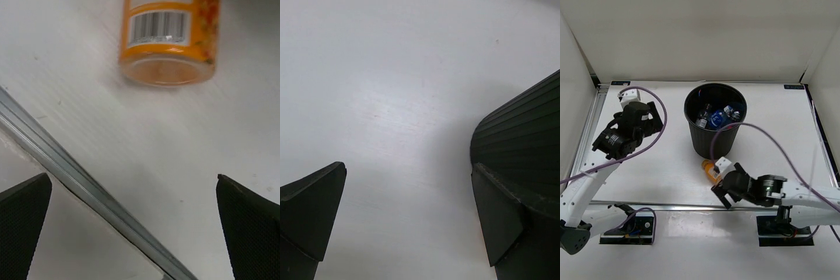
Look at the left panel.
Of point x=165, y=75 and the metal rail at pixel x=59, y=167, which lies nearer to the camera?
=> point x=165, y=75
Determine whether point x=160, y=8 is positioned farther from the camera than point x=78, y=185. Return a boolean.
=> false
The metal rail at pixel x=59, y=167 to point x=165, y=75, how far? (in cm)
=> around 11.8 cm
